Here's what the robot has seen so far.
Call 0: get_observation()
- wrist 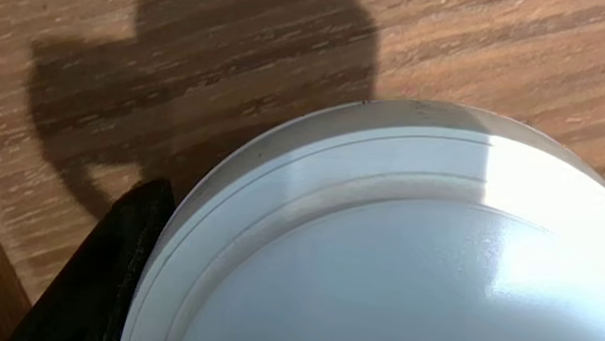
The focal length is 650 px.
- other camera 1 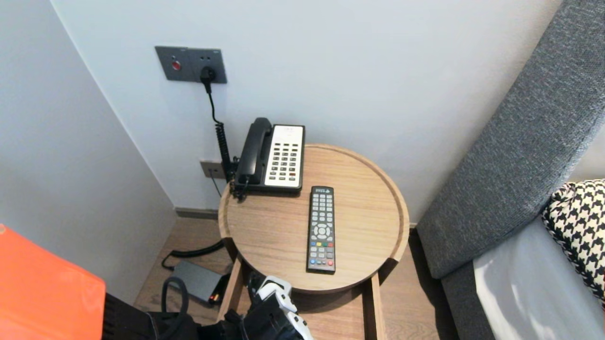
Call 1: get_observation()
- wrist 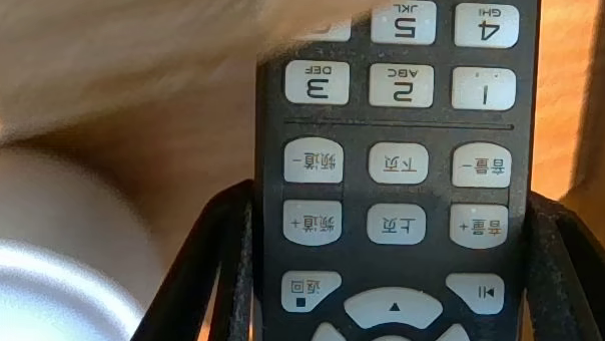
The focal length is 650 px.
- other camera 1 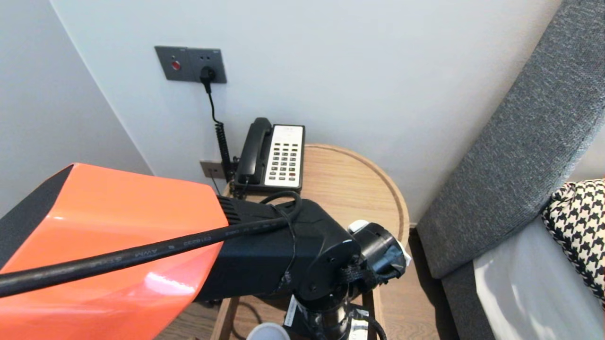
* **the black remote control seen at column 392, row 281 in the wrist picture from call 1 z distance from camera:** 0.104 m
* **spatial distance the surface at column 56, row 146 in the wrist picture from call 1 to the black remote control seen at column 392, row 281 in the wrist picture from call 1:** 0.121 m
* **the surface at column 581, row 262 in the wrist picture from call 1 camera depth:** 0.092 m
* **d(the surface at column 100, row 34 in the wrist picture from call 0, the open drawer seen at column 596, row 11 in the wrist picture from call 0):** 0.102 m
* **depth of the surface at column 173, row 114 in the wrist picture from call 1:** 0.186 m
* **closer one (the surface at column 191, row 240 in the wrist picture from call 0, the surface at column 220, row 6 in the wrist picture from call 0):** The surface at column 191, row 240 in the wrist picture from call 0
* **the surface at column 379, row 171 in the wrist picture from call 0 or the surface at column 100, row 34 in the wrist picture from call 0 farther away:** The surface at column 100, row 34 in the wrist picture from call 0
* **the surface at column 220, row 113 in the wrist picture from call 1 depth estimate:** 0.187 m
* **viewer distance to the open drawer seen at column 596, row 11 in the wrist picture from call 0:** 0.137 m
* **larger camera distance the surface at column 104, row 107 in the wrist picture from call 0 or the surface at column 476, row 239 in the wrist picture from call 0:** The surface at column 104, row 107 in the wrist picture from call 0
